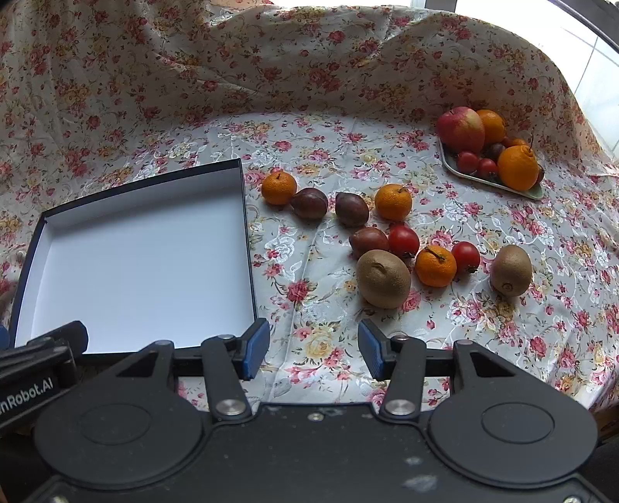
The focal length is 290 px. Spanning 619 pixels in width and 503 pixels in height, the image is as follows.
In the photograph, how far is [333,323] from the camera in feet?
0.854

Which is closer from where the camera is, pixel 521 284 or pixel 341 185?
pixel 521 284

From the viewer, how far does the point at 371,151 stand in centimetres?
39.1

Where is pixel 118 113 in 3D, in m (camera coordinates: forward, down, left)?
(0.377, -0.249, 0.354)

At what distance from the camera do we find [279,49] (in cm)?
39.2

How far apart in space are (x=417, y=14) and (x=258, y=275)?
470 mm

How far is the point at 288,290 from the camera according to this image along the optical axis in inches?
10.90

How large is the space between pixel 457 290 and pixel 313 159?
249mm

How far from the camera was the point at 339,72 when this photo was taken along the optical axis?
40.4 cm

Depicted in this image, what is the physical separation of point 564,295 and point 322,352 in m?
0.318

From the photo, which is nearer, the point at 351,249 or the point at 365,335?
the point at 365,335

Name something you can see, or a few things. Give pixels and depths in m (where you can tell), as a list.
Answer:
- floral tablecloth (348, 96): 0.439 m
- shallow box (247, 231)

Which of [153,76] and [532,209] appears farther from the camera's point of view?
[153,76]

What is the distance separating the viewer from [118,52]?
1.040 feet

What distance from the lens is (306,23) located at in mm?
364

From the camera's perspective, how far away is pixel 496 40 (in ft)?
1.057

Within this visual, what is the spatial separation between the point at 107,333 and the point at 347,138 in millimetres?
408

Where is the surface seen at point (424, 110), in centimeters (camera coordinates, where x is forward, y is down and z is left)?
(43.3, -24.9, -18.5)
